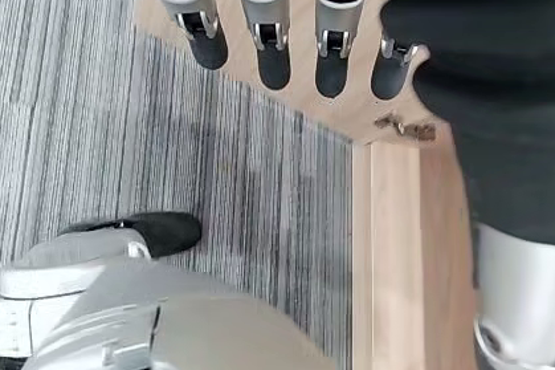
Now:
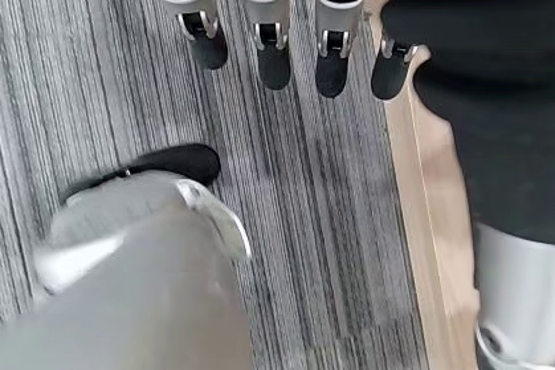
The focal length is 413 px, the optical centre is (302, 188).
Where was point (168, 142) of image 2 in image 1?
[162, 207]
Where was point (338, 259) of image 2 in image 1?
hidden
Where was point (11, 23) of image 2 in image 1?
[65, 92]
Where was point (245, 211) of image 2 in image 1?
[211, 281]
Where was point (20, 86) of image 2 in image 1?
[56, 141]
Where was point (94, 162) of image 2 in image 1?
[96, 212]
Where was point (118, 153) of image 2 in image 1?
[118, 208]
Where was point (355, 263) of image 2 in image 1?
hidden
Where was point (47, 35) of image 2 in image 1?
[90, 107]
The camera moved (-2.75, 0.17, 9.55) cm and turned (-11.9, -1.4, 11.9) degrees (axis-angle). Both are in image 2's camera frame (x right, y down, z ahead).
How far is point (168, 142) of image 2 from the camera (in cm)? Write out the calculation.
In image 1: (162, 207)
Lens distortion: small
Corrected for the turn = (162, 207) rotated by (11.9, 1.4, -11.9) degrees = (170, 149)
Parallax in y = 149 - 142 = 7 px, too small to triangulate
Estimated depth ≈ 51.7 cm
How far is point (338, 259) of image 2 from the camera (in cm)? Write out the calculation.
In image 1: hidden, so can't triangulate
Estimated depth ≈ 61.0 cm
